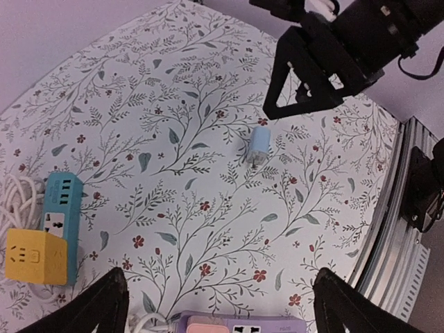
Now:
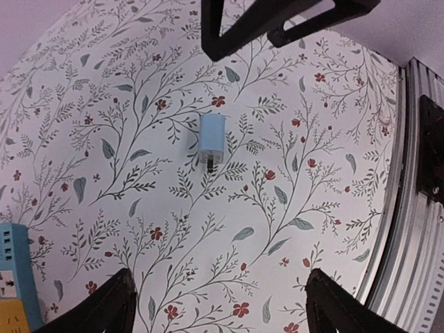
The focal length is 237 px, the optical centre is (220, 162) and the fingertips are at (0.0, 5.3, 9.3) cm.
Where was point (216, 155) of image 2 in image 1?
[261, 157]
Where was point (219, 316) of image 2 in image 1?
[242, 278]
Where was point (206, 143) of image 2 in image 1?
[257, 146]
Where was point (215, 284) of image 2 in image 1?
[243, 252]
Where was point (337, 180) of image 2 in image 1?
[340, 194]
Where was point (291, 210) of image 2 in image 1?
[305, 208]
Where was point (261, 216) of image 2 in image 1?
[284, 207]
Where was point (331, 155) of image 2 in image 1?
[337, 175]
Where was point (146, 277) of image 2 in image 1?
[189, 238]
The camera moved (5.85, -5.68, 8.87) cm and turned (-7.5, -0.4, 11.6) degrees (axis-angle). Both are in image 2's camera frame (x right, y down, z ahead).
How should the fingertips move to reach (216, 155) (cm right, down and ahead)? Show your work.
Same point in image 1: (261, 157)
Lens distortion: small
With the camera's turn undone = (261, 157) rotated by (7.5, 0.4, -11.6) degrees = (258, 117)
Parallax in x = 258 - 216 = 42 px
Pixels from centre = 258 - 220 = 38 px
Depth = (focal length * move right - pixels from centre * move ahead) / parallax = (237 * 5.85 - 38 * 8.87) / 42 = (1386.45 - 337.06) / 42 = 1049.39 / 42 = 25.0 cm
Right of the camera = (x - centre x) * depth / focal length = (216 - 220) * 25.0 / 237 = -0.4 cm
Down from the camera = (y - centre y) * depth / focal length = (155 - 162) * 25.0 / 237 = -0.7 cm
From the fingertips = (right, down, depth) - fingertips = (-0.4, -0.7, 25.0) - (0.0, 5.3, 9.3) = (-0.4, -6.0, 15.7) cm
Would closing now pinch that exact spot? no
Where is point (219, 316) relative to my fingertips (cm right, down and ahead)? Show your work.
Same point in image 1: (242, 278)
Lens distortion: too large to triangulate
Depth by eye: about 21.3 cm
Right of the camera: about -0.1 cm
Down from the camera: about 16.2 cm
From the fingertips = (right, down, depth) - fingertips = (-0.1, 16.2, 21.3) - (0.0, 5.3, 9.3) = (-0.1, 10.9, 12.0) cm
Would closing now pinch that exact spot? no
